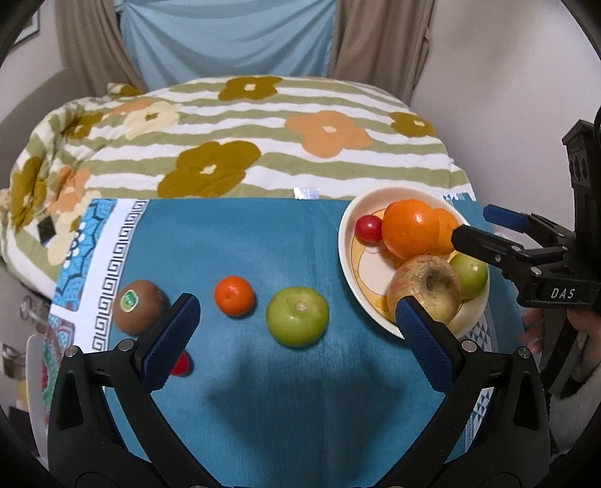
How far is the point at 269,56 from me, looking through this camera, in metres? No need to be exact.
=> The camera is 1.09 metres from the point at 269,56.
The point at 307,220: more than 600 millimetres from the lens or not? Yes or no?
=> No.
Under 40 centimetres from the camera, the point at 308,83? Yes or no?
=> No.
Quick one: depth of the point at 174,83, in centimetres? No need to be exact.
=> It's 111 centimetres away.
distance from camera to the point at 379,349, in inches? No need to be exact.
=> Close to 8 inches.
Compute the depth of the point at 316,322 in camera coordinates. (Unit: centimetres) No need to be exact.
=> 17 centimetres or so.
